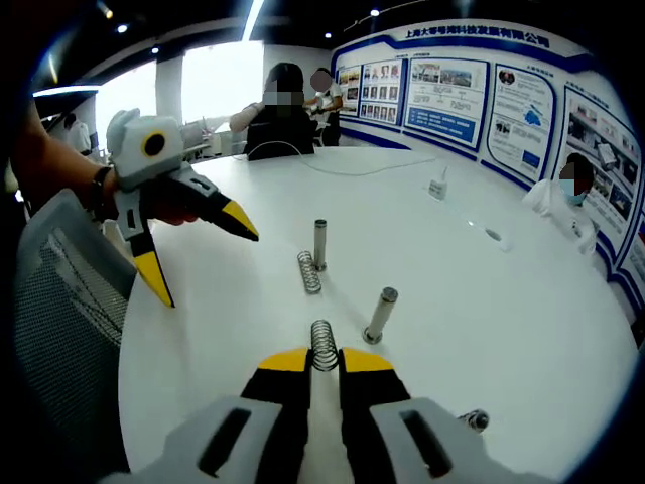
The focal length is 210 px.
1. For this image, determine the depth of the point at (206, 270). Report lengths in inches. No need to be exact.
I'd estimate 9 in.
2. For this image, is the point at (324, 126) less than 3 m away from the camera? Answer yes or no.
Yes
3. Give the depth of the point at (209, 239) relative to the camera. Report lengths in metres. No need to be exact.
The point at (209, 239) sits about 0.27 m away.
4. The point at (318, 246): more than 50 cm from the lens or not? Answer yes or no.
No
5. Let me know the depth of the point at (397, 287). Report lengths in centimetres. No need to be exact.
About 22 cm.
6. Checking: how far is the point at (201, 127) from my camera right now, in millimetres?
Around 3206 mm.
